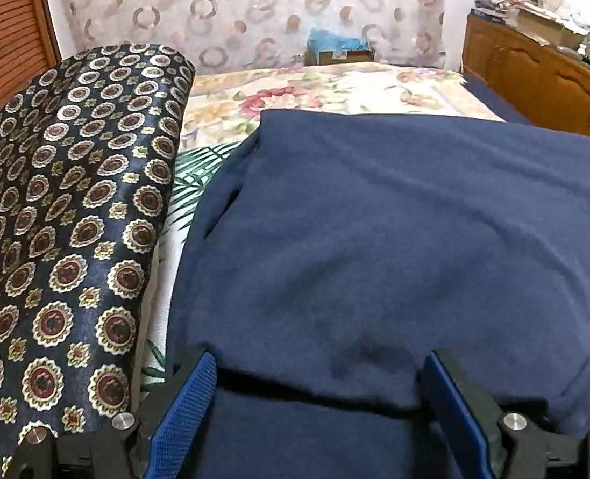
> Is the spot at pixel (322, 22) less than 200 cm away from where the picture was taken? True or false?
true
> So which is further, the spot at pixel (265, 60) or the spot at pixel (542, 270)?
the spot at pixel (265, 60)
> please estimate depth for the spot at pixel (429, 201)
15.8 cm
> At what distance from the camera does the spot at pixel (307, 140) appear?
18.6 cm
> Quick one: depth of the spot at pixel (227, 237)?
14.8 cm
